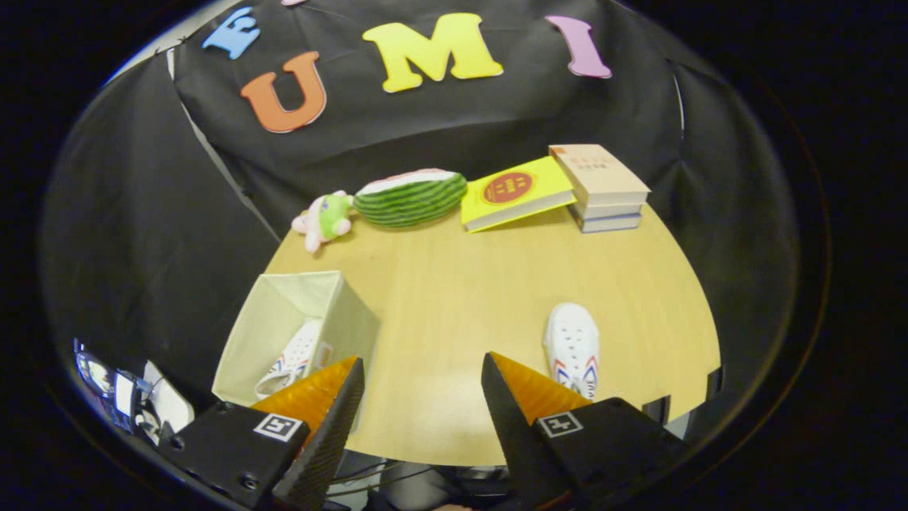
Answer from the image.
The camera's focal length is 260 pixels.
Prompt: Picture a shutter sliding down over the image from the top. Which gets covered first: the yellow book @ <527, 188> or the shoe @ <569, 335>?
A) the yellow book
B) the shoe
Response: A

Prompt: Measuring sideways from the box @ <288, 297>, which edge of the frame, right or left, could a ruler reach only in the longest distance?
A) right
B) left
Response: A

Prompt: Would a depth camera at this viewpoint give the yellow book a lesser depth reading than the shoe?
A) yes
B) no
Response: B

